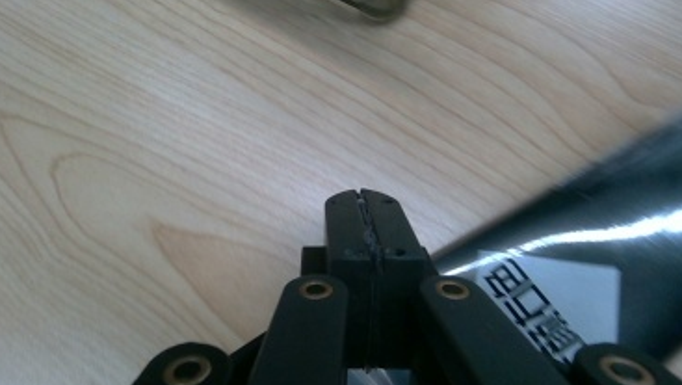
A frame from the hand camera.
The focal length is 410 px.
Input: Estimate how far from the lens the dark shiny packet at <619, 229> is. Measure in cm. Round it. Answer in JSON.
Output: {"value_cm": 10}
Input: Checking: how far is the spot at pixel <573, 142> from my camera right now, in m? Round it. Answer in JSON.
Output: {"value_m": 0.13}
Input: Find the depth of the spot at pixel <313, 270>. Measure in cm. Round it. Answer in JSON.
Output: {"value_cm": 8}
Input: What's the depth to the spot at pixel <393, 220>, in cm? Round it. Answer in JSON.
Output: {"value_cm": 9}
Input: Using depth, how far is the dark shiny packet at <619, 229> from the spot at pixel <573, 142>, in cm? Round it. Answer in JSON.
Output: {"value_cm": 4}
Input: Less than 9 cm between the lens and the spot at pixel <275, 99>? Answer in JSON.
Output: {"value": false}
